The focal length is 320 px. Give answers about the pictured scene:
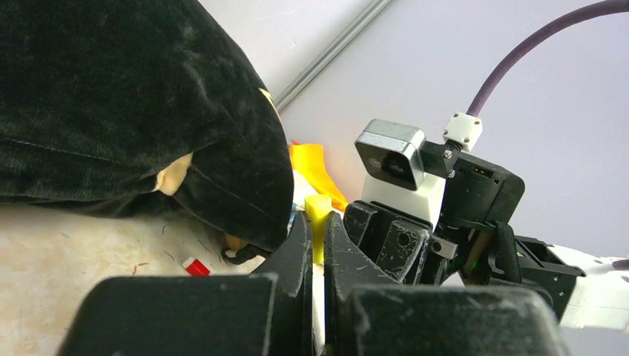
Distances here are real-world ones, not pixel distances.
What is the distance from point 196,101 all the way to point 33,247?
0.178 m

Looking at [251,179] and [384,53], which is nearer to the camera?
[251,179]

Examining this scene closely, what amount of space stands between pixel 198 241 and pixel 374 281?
36.9cm

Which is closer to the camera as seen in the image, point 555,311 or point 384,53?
point 555,311

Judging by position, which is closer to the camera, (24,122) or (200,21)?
(24,122)

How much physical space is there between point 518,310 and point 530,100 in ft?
2.480

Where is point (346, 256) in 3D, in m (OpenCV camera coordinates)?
(0.007, 0.022, 0.091)

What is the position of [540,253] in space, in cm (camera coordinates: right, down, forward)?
(20.3, 6.9, 29.2)

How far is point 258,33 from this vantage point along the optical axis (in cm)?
70.0

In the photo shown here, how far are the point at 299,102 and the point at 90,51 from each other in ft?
2.308

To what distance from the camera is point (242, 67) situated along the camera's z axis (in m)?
0.363

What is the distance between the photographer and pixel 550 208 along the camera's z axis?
0.613 meters

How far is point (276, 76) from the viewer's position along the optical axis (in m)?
0.832

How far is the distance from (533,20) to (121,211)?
817 millimetres

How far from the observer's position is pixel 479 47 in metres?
0.706

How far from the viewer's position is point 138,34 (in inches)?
9.65

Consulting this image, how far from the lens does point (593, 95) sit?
1.958ft

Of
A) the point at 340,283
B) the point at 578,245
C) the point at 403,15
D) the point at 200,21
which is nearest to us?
the point at 340,283

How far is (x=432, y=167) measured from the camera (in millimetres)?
202

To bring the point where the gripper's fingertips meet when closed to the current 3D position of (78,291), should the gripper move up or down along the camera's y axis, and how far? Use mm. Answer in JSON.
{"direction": "down", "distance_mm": 74}

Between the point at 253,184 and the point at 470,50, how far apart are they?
2.042 feet

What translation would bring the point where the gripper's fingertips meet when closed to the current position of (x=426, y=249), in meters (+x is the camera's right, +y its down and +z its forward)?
(0.068, 0.026, 0.053)

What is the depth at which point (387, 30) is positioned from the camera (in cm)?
80.5

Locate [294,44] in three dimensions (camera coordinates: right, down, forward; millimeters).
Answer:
(-61, -327, 781)

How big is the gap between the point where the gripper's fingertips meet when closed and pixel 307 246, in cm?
5.0

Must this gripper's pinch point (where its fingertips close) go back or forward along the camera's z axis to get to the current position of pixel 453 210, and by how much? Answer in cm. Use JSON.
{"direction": "forward", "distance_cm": 11.1}

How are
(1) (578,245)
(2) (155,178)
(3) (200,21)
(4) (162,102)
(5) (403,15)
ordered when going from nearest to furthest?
(4) (162,102) < (2) (155,178) < (3) (200,21) < (1) (578,245) < (5) (403,15)
